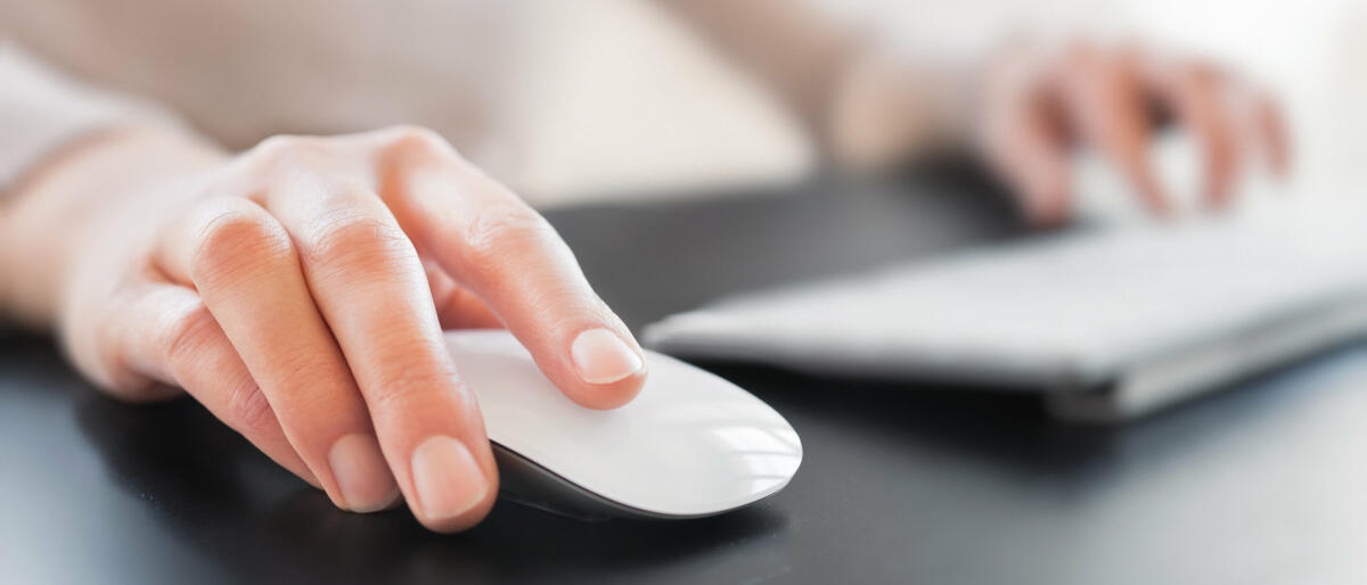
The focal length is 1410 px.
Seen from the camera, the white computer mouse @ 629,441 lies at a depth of 0.284m.
